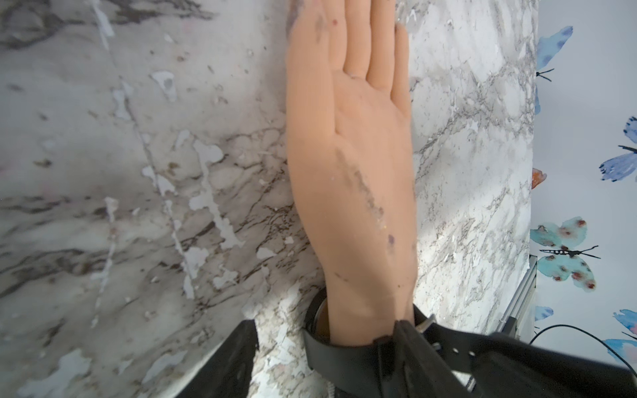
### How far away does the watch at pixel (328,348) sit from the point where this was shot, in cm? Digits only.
10.4

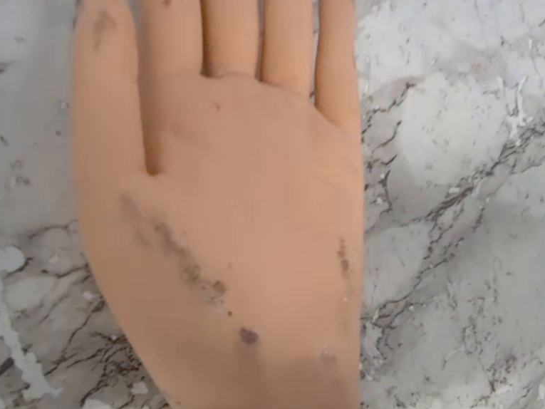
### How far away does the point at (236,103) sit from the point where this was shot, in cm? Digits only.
13.9

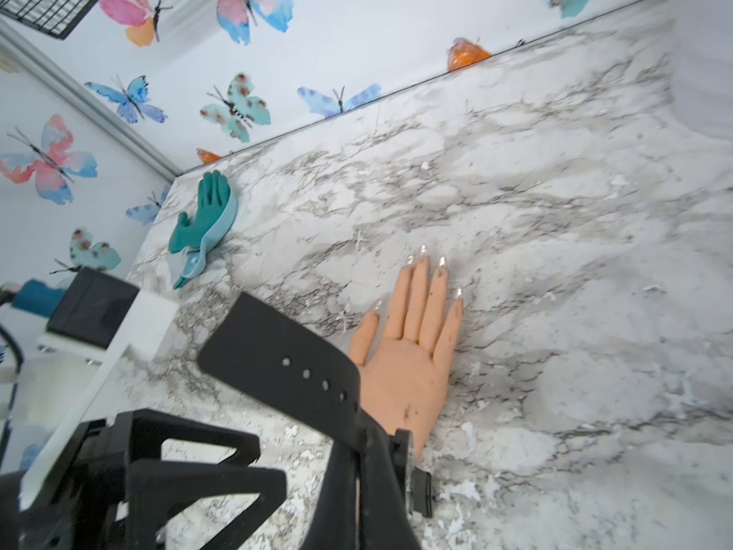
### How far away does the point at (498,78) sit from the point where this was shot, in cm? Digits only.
38.2

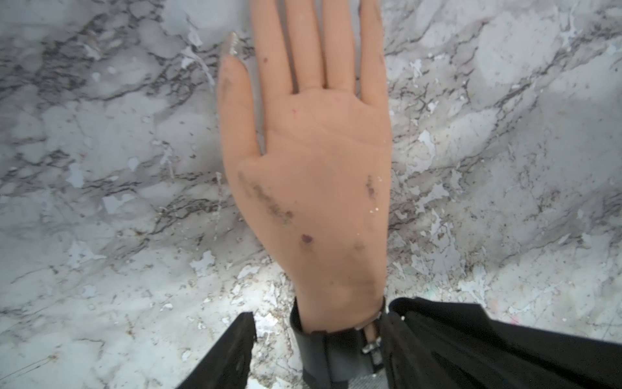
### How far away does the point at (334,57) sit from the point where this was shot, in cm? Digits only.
11.2

